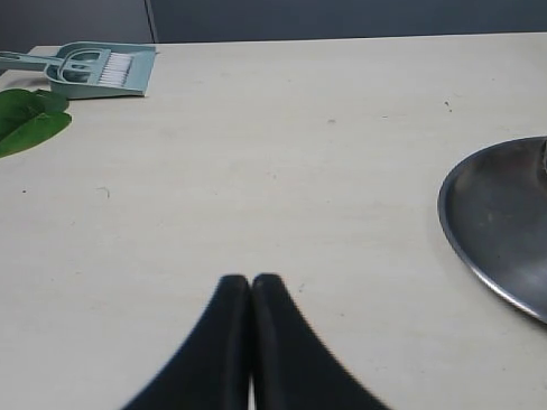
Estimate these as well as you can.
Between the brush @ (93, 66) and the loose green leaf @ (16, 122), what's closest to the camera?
The loose green leaf
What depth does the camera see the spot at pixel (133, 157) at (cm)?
48.2 centimeters
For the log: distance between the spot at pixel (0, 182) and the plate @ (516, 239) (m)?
0.404 meters
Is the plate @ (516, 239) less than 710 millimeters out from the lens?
Yes
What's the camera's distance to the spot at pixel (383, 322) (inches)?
13.1 inches
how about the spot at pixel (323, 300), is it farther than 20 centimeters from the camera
Yes
